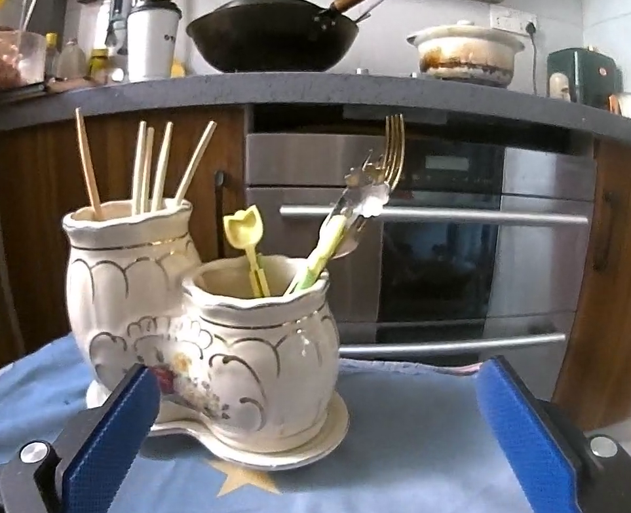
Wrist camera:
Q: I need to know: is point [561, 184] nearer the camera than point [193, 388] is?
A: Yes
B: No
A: B: No
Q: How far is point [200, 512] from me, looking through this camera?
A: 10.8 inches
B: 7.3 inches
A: B: 7.3 inches
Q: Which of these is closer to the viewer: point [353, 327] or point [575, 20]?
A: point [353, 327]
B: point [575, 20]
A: A: point [353, 327]
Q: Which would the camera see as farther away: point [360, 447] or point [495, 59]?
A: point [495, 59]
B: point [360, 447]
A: A: point [495, 59]
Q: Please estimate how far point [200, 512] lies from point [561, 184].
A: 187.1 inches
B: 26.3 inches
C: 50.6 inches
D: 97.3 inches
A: B: 26.3 inches
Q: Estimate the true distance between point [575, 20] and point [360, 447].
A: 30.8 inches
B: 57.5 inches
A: B: 57.5 inches
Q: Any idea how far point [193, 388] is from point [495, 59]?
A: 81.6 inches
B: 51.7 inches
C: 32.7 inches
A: C: 32.7 inches
